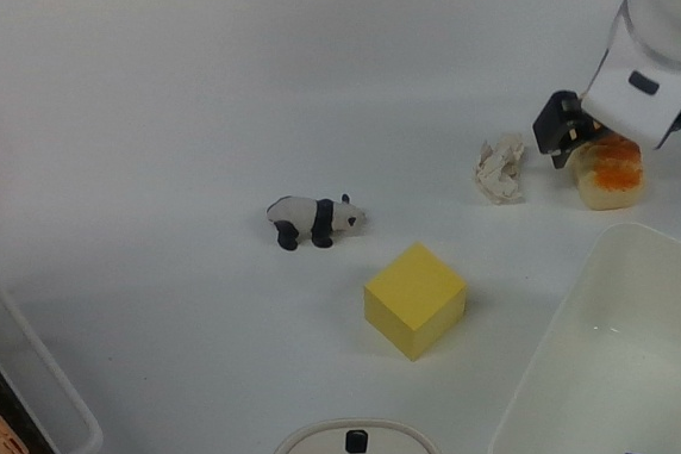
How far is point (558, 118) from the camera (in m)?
0.855
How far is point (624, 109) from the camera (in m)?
0.748
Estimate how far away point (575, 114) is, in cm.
85.0
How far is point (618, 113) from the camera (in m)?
0.750
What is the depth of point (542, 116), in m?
0.883
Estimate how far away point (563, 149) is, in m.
0.905
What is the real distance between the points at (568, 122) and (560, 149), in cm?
5.5
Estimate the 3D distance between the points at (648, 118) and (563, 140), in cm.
15.8
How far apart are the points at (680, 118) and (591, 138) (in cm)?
9.1
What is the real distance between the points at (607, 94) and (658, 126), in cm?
4.3
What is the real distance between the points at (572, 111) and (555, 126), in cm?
2.2
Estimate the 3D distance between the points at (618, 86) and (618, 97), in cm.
0.8
